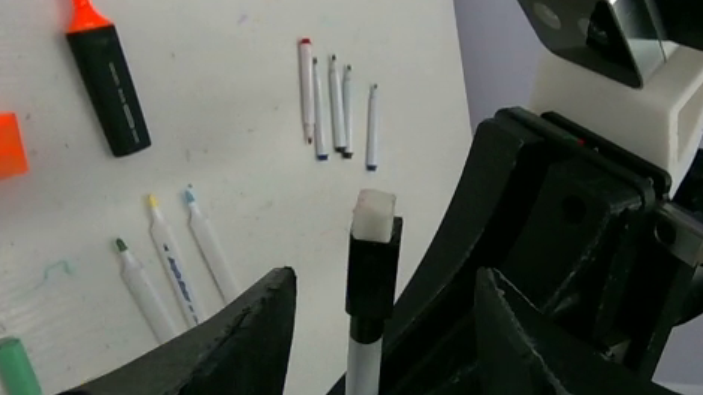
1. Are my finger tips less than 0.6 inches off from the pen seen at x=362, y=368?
no
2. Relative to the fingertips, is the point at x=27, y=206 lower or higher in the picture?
higher
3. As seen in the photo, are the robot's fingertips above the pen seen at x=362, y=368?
yes
